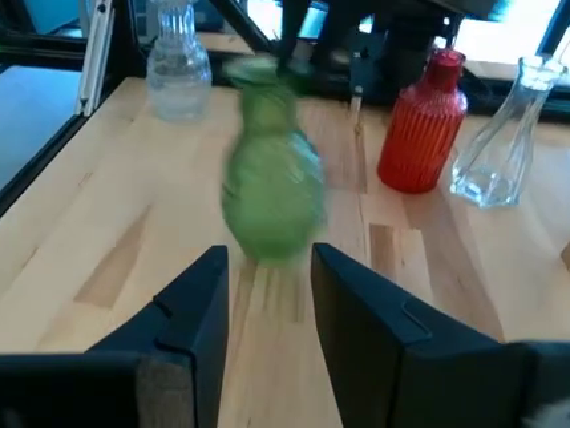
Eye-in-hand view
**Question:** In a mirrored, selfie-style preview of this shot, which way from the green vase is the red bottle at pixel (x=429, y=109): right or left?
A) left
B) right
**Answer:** A

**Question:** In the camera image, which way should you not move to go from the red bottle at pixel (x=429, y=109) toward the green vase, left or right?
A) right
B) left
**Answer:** A

